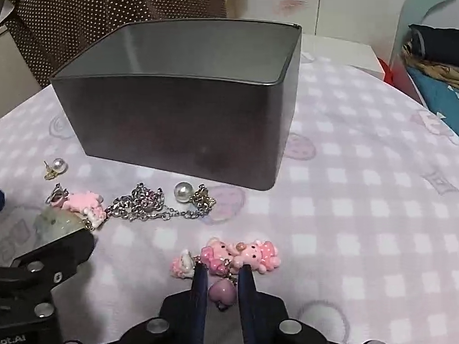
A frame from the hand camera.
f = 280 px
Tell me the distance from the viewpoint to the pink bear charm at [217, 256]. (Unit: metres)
0.135 metres

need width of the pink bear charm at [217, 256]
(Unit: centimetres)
1.5 centimetres

